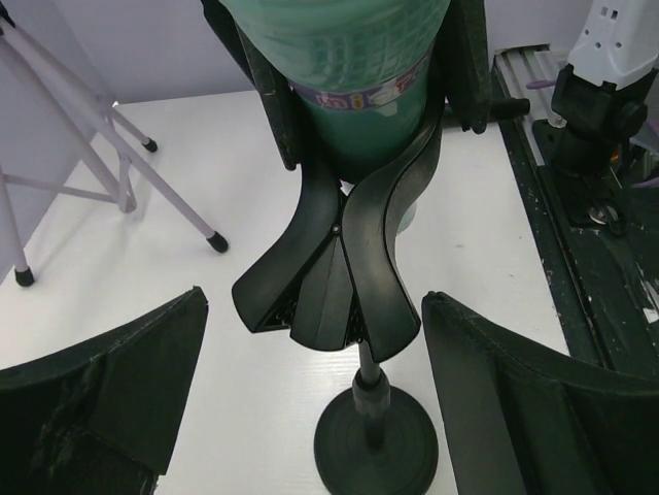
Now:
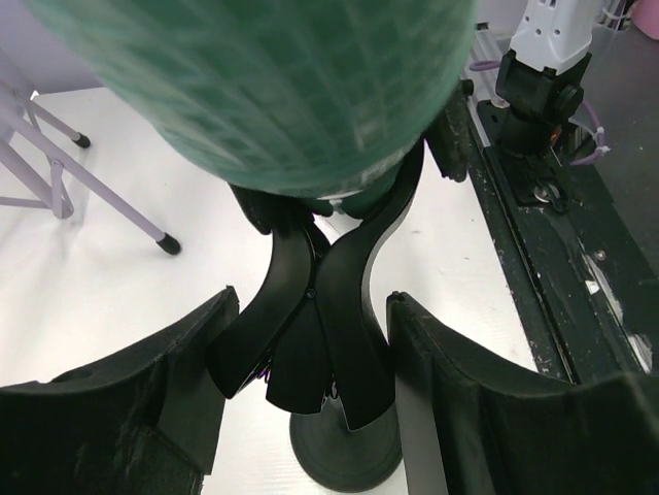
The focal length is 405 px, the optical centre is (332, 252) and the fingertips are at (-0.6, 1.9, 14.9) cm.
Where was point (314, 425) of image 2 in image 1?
[339, 438]
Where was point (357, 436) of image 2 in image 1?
[384, 454]
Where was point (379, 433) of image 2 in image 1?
[407, 453]
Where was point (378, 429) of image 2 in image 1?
[406, 448]
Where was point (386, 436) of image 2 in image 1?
[415, 457]
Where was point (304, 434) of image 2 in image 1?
[328, 447]
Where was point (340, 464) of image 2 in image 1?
[364, 483]
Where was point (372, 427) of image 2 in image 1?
[399, 446]
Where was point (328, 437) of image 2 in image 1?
[353, 452]
